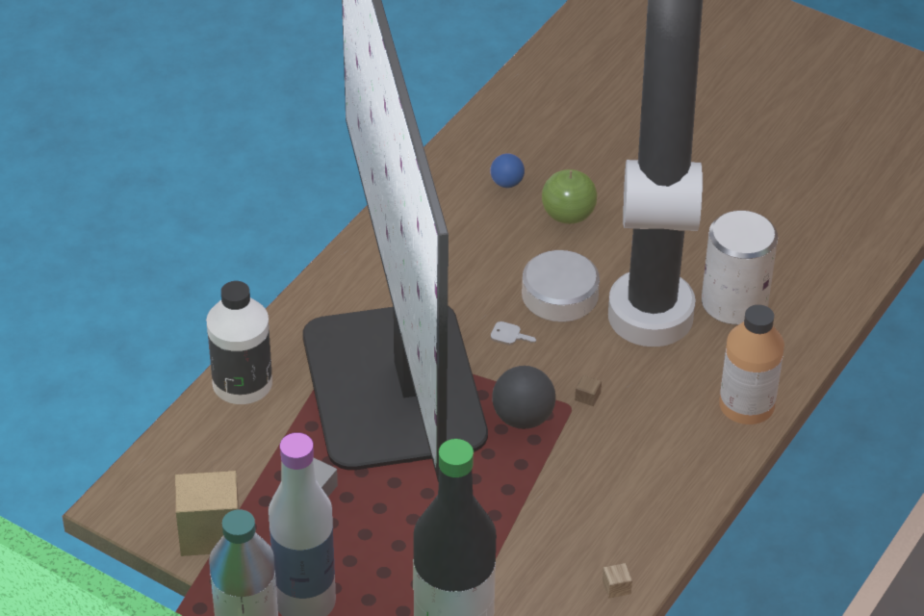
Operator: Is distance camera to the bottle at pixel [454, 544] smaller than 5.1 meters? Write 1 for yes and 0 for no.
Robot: 1
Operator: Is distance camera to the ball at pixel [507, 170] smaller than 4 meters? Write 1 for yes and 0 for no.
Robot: 1
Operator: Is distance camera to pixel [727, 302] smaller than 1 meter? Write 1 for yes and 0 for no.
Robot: 0
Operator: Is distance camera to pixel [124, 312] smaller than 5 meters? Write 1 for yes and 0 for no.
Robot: 1
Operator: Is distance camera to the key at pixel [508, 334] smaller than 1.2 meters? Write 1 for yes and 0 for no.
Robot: 0
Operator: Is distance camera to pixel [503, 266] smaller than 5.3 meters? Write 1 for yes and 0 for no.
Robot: 1
